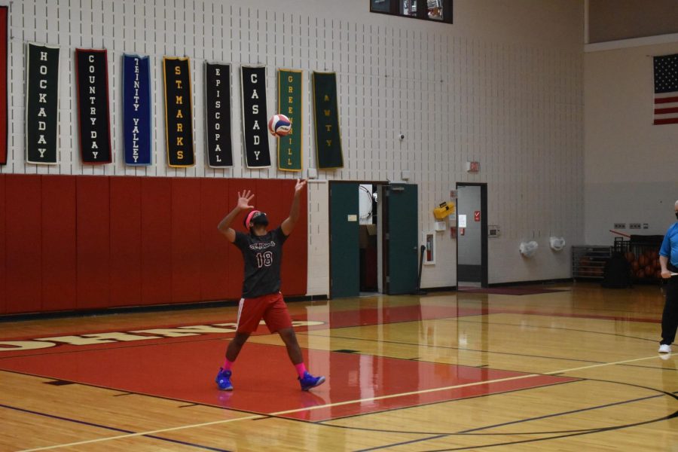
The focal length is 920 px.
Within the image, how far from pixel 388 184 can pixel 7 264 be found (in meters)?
10.6

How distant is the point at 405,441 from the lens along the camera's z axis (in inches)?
312

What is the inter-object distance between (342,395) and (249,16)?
1404cm

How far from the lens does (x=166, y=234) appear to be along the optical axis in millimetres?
20812

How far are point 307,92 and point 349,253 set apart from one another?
437 centimetres

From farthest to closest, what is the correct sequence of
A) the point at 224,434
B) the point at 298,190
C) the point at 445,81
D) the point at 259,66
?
1. the point at 445,81
2. the point at 259,66
3. the point at 298,190
4. the point at 224,434

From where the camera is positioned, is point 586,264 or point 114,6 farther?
point 586,264

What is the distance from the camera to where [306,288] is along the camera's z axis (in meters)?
23.5

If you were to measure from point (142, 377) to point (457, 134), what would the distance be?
17.2 m

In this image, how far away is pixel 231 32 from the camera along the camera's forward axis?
21969 millimetres

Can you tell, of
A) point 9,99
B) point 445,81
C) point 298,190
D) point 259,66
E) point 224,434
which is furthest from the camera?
point 445,81

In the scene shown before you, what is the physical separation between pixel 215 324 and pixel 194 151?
4.86 m

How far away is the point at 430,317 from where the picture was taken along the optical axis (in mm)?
19391

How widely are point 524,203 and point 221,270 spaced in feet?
37.9

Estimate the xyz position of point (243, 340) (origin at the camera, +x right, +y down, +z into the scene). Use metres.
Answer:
(-1.11, 1.33, 10.71)

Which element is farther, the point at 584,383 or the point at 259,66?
the point at 259,66

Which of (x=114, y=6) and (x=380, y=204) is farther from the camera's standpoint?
(x=380, y=204)

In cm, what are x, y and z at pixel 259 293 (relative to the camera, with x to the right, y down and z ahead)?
(-91, 77, 1051)

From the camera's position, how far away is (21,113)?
18641 mm

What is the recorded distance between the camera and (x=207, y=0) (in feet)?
70.6

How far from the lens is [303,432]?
8375mm

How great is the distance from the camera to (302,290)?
23375 millimetres

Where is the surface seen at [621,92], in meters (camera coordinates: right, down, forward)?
(9.29, -4.40, 30.20)
